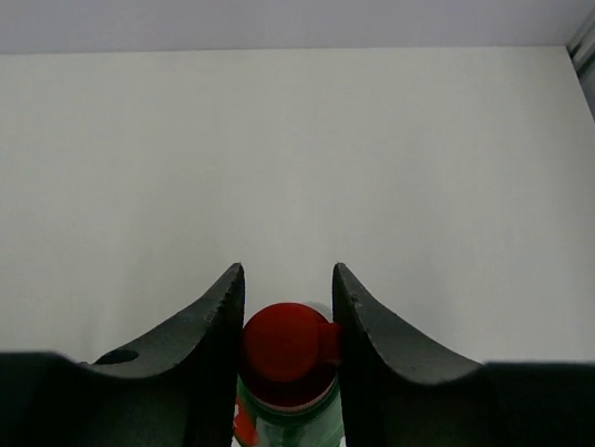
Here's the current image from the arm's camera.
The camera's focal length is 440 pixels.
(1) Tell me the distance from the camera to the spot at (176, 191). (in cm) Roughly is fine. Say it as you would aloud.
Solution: forty-two centimetres
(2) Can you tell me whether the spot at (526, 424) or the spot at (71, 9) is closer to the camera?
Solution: the spot at (526, 424)
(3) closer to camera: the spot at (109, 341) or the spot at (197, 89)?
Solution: the spot at (109, 341)
